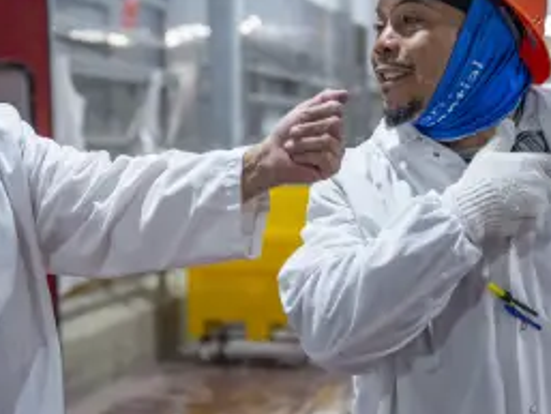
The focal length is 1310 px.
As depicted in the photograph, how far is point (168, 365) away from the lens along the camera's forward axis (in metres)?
7.48

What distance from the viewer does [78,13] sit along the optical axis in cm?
642

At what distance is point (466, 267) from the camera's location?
5.55ft

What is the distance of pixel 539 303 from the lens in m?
1.81

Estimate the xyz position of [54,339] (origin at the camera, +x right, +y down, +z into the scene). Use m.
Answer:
(-0.32, 0.19, 1.91)

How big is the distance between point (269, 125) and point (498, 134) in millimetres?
8399

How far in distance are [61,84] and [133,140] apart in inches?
49.1

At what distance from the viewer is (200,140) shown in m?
8.33

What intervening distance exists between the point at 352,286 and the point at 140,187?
0.35 metres

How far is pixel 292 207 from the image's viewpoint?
7600 mm

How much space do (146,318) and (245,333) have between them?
2.08ft

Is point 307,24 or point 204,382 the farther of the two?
point 307,24

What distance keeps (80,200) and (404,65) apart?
501mm

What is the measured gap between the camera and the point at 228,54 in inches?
330

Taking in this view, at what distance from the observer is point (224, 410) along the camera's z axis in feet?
20.3

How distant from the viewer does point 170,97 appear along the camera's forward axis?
784 cm

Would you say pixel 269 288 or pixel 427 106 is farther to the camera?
pixel 269 288

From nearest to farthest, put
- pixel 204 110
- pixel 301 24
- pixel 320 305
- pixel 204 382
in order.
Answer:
pixel 320 305
pixel 204 382
pixel 204 110
pixel 301 24

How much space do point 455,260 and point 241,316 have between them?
568cm

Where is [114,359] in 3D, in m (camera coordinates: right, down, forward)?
(-0.85, 0.81, 6.98)

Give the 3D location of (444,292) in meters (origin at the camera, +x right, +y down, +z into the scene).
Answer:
(0.22, 0.11, 1.70)

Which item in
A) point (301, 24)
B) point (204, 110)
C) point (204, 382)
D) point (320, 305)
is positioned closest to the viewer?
point (320, 305)

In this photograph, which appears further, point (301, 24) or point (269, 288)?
point (301, 24)
